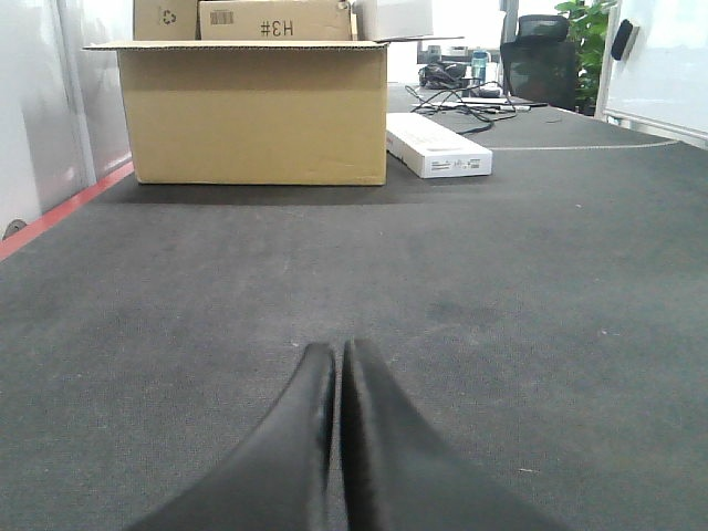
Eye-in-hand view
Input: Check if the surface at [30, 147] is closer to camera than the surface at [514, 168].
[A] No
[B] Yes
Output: [B] Yes
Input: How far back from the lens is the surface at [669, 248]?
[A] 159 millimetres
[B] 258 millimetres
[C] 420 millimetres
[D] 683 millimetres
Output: [D] 683 millimetres
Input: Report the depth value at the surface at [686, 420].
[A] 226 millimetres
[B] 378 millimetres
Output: [B] 378 millimetres
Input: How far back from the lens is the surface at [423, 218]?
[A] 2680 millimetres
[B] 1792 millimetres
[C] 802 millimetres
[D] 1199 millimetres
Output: [C] 802 millimetres
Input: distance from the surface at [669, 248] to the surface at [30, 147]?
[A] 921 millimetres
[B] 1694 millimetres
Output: [A] 921 millimetres
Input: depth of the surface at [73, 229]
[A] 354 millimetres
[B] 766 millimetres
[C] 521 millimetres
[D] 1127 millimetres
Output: [B] 766 millimetres
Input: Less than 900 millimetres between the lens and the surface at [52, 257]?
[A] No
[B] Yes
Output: [B] Yes
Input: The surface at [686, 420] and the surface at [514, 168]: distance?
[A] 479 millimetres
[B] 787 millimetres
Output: [B] 787 millimetres
